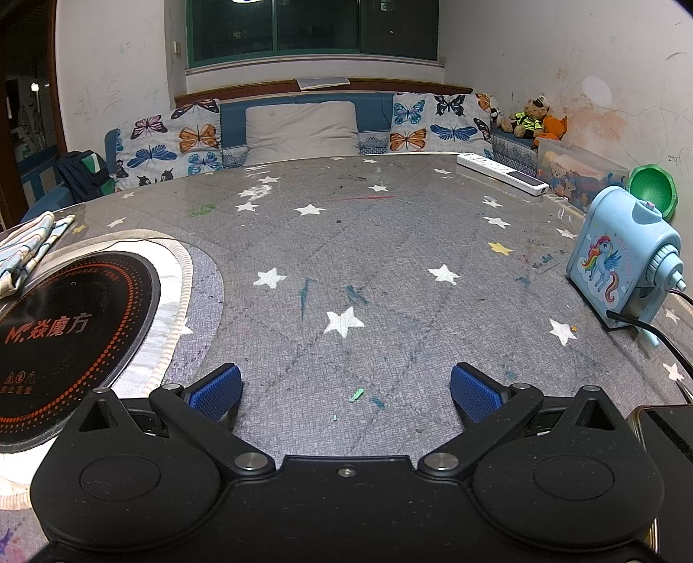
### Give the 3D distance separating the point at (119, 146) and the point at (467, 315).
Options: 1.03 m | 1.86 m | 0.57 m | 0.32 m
1.86 m

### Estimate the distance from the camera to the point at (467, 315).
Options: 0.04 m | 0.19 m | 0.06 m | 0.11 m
0.19 m

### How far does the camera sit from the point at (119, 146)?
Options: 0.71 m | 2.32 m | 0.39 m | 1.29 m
1.29 m

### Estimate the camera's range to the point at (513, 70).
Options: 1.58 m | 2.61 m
1.58 m

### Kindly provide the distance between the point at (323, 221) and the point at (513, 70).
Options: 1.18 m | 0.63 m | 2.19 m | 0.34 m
2.19 m

